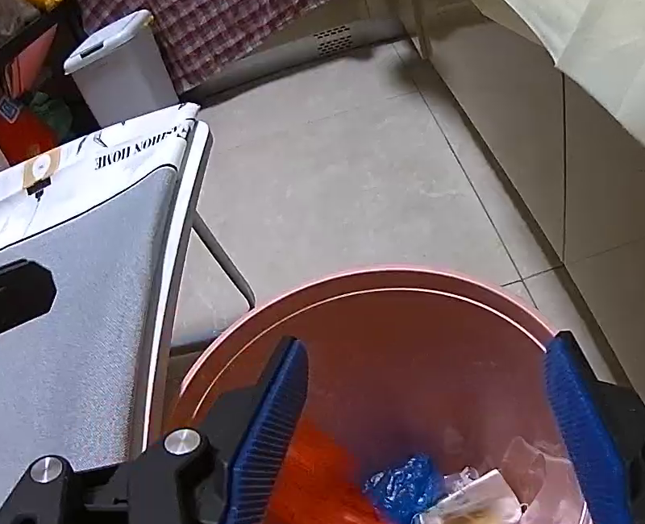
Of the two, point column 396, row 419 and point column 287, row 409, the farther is point column 396, row 419.
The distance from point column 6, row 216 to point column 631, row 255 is 633 millimeters.
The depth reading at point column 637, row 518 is 55 millimeters.
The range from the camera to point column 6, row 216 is 504 millimeters.
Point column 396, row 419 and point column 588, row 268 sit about 218 millimeters from each other.
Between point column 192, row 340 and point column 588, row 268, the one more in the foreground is point column 588, row 268.
